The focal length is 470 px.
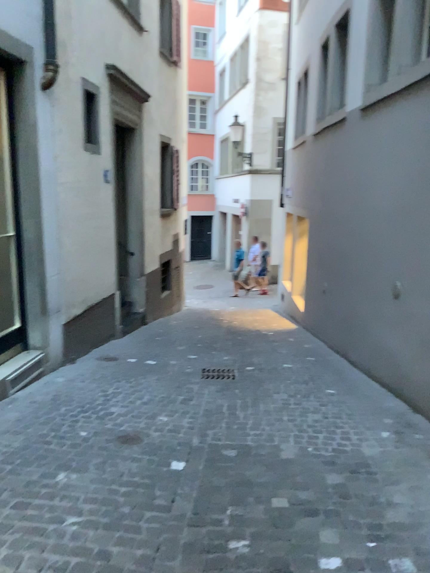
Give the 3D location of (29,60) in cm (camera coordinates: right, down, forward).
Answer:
(-164, -195, 420)

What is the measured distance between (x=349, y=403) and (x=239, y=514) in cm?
207

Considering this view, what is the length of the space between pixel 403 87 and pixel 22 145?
342cm

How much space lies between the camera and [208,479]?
275 cm

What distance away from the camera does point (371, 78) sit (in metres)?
4.73

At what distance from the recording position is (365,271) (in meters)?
5.00

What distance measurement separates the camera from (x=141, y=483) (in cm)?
266

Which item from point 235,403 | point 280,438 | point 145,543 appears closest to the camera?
point 145,543

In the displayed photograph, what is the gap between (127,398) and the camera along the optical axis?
411 centimetres

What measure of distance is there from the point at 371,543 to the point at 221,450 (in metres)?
1.22

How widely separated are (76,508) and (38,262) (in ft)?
8.94

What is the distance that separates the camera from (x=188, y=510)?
2420mm

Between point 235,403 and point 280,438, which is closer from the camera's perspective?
point 280,438

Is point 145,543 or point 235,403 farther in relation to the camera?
point 235,403

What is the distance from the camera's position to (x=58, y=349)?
190 inches

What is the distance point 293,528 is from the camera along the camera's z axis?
2.27 m

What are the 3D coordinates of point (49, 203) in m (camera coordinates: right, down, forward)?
(-1.59, -0.74, 4.57)

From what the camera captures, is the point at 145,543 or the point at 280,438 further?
the point at 280,438

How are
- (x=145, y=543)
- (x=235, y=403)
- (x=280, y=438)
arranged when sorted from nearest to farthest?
(x=145, y=543), (x=280, y=438), (x=235, y=403)

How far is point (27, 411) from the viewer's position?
11.9 feet

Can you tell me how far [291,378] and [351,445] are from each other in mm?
1678

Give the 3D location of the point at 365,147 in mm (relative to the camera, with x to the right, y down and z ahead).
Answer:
(1587, -1393, 4980)

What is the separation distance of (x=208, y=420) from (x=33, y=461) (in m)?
1.35
